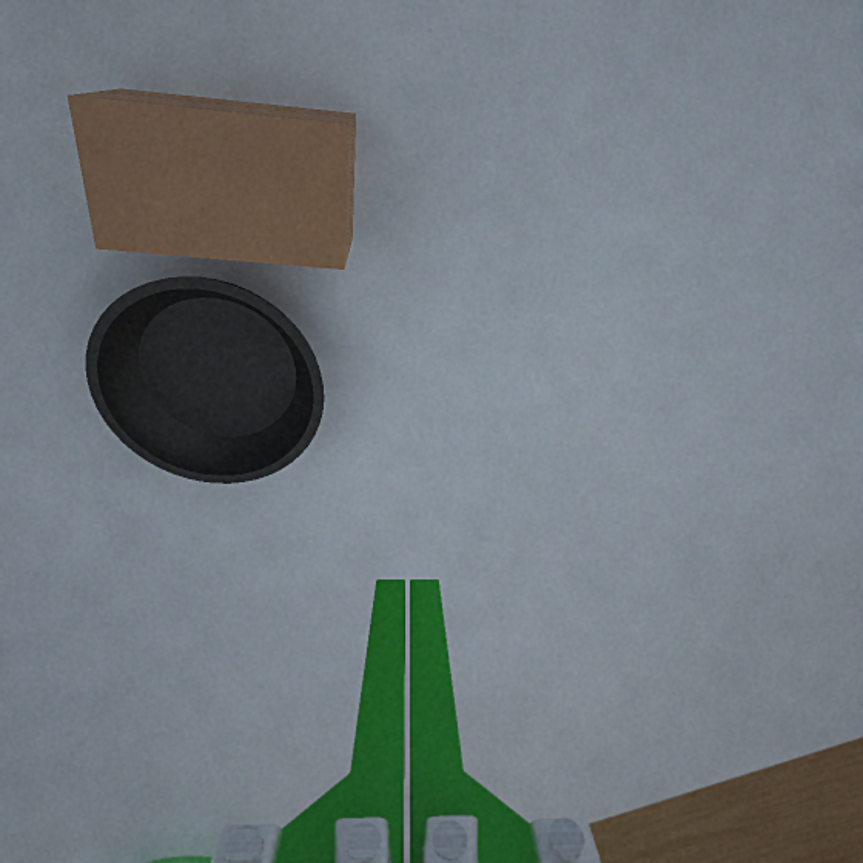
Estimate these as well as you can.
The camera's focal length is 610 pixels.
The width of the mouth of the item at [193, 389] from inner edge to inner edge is 5.6 centimetres.
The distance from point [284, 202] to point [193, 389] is 7.1 centimetres.
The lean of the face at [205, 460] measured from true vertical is 27°.
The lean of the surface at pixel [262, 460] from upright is 24°.
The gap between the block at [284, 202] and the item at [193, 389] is 0.9 centimetres.
